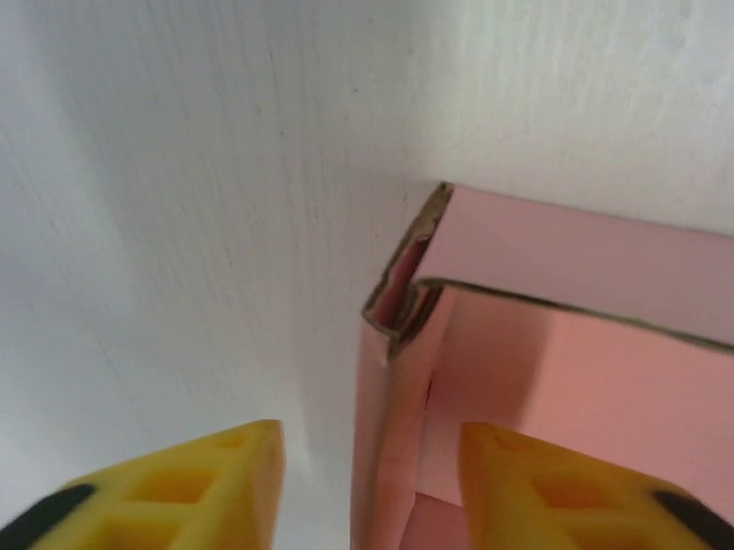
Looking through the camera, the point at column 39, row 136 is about 10.8 cm away.
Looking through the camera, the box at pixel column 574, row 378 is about 9.6 cm away.
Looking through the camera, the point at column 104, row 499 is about 6.1 cm away.
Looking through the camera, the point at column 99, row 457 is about 21.6 cm away.
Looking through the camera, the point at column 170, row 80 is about 8.7 cm away.
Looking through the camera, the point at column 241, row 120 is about 8.7 cm away.
